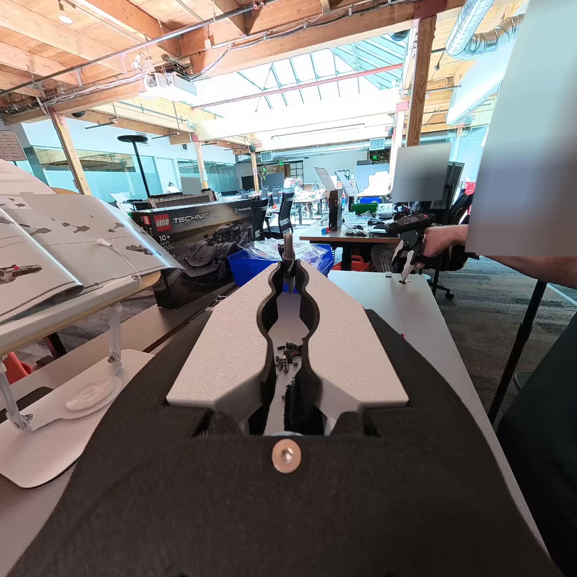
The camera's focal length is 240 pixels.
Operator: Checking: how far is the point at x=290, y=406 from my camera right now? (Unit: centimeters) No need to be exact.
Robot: 32 centimetres
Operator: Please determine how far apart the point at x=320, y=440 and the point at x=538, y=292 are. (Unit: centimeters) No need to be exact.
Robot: 117 centimetres
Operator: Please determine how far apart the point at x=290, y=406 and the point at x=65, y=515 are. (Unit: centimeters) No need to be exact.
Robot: 30 centimetres
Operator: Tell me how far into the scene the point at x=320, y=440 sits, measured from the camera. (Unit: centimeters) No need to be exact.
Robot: 5 centimetres
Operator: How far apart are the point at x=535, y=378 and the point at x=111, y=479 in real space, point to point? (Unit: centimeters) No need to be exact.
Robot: 50 centimetres
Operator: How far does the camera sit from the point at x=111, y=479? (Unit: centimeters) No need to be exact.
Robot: 5 centimetres
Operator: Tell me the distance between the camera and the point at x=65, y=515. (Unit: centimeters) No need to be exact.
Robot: 4 centimetres
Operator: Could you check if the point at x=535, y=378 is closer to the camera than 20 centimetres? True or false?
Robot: false
